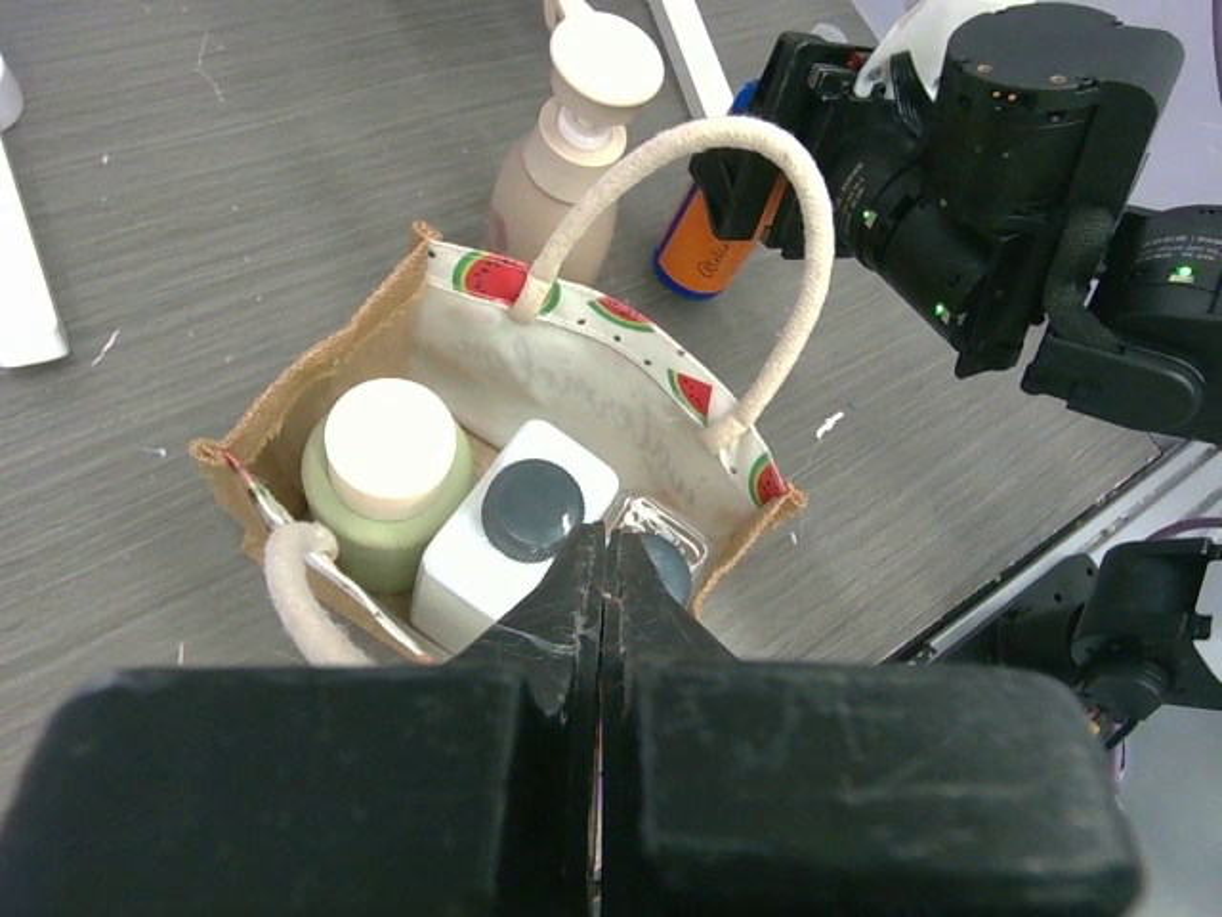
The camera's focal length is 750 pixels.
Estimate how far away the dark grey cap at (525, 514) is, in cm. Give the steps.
Physical size ≈ 3.6 cm
Edge pixels: (499, 548), (564, 468)
Size in the image = √((564 - 499)² + (548 - 468)²) = 103 px
Distance from the camera = focal length × physical size / size in the image = 750 × 3.6 / 103 = 26.2 cm
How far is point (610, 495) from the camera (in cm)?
28.9
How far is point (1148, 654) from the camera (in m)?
0.389
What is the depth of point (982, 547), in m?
0.534
